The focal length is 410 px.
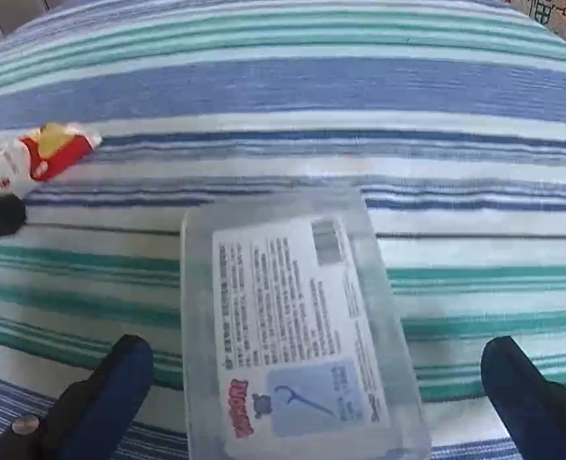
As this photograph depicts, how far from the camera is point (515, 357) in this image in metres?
0.09

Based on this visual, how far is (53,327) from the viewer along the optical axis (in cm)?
13.6

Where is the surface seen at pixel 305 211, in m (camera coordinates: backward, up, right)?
(-0.153, 0.007, 0.008)

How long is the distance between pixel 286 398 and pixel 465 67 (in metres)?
0.19

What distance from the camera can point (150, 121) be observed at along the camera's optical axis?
19.6 cm

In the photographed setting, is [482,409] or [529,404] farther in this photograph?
[482,409]

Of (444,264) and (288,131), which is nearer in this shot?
(444,264)

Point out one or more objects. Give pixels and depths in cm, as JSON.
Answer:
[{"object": "printed label", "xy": [303, 344], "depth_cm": 12.4}]

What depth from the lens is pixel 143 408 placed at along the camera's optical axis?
11.7cm

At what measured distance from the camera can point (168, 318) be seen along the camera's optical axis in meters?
0.13

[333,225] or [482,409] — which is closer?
[482,409]

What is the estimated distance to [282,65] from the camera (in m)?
0.21

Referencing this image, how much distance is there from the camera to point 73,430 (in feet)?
0.23

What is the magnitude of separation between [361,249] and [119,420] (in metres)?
0.10

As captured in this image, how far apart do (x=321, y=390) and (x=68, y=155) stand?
0.16 metres

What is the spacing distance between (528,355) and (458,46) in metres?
0.18

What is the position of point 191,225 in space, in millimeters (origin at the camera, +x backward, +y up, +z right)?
(-155, 2, -35)

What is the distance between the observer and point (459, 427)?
10.3 cm
